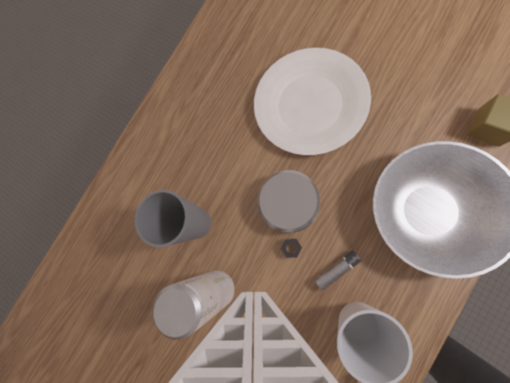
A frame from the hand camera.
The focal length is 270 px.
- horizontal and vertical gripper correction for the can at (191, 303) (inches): 2 left and 5 down
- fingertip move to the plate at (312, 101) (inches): 3 right, 0 up and 14 forward
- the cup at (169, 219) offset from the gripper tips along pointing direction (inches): 10
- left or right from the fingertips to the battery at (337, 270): right
